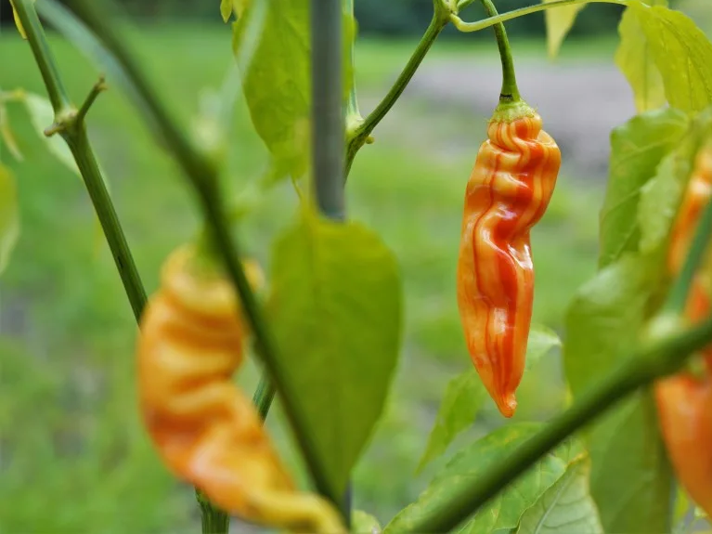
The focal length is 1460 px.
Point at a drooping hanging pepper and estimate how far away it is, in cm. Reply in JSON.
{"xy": [502, 246], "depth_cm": 38.0}
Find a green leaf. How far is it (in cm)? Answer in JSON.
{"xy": [337, 332], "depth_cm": 26.8}
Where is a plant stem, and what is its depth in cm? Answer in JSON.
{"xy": [187, 159], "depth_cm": 24.2}
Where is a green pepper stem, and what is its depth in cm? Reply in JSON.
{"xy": [501, 43], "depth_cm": 36.9}
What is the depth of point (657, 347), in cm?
24.8
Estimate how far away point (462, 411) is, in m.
0.410
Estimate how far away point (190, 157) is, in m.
0.242
